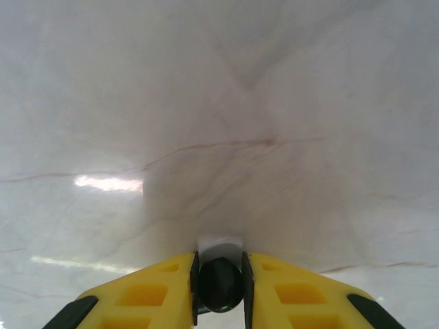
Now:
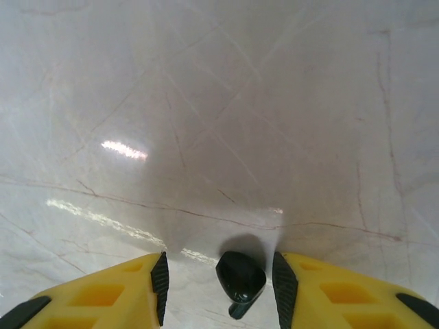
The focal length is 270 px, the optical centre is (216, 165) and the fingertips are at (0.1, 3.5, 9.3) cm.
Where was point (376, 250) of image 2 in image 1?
[254, 163]
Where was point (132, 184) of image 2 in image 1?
out of view
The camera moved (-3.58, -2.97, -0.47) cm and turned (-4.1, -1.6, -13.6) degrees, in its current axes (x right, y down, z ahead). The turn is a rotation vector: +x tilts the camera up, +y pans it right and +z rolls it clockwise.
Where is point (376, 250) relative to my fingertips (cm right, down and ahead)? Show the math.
Same point in image 1: (254, 163)
Lens distortion: small
With the camera's turn undone = (254, 163) rotated by (4.1, 1.6, 13.6) degrees = (263, 154)
Shift in x = 263 - 376 = -113 px
Pixels from centre = 263 - 216 = 47 px
Depth = (focal length · move right - pixels from centre · move ahead) / shift = (270 · (-3.58) - 47 · (-0.47)) / (-113) = (-966.6 - (-22.09)) / (-113) = -944.51 / (-113) = 8.4 cm
Right of the camera = (x - centre x) · depth / focal length = (376 - 216) · 8.4 / 270 = 5.0 cm
Down from the camera = (y - centre y) · depth / focal length = (250 - 165) · 8.4 / 270 = 2.6 cm
Offset = (right, down, depth) - fingertips = (5.0, 2.6, 8.4) - (0.1, 3.5, 9.3) = (4.9, -0.9, -0.9) cm
Between the fingers? maybe
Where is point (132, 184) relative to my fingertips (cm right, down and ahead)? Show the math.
Same point in image 1: out of view, so can't triangulate
Depth by eye ≈ 8.6 cm
Right of the camera = (x - centre x) · depth / focal length = (132 - 216) · 8.6 / 270 = -2.7 cm
Down from the camera = (y - centre y) · depth / focal length = (184 - 165) · 8.6 / 270 = 0.6 cm
Offset = (right, down, depth) - fingertips = (-2.7, 0.6, 8.6) - (0.1, 3.5, 9.3) = (-2.8, -2.9, -0.7) cm
Between the fingers? no
